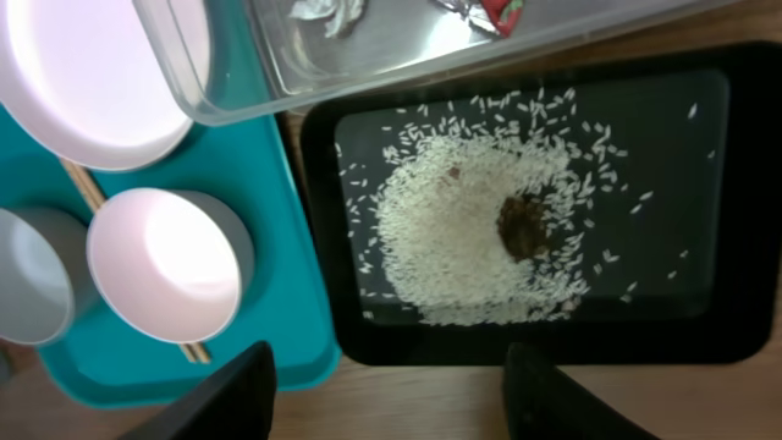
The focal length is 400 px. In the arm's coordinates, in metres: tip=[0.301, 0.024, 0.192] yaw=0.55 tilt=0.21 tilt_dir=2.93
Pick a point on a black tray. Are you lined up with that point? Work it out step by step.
Black tray: at (699, 322)
Spot straight below the gripper: (430, 190)
Offset right in the picture: about 0.189 m
Offset up in the picture: about -0.083 m
Picture right, in the arm's axes = (cos(yaw), sin(yaw)) = (cos(0.55), sin(0.55)) = (0.853, 0.523)
Picture up, in the arm's axes = (-sin(yaw), cos(yaw)) = (-0.523, 0.853)
Move = offset right * picture right + offset up * picture up = 0.189 * (0.853, 0.523) + (-0.083) * (-0.523, 0.853) = (0.205, 0.028) m
Target = tip + move = (0.301, 0.024) + (0.205, 0.028) = (0.506, 0.052) m
Distance to move = sqrt(0.205^2 + 0.028^2) = 0.207 m
Lined up (within 0.02 m)? 0.207 >= 0.02, so no
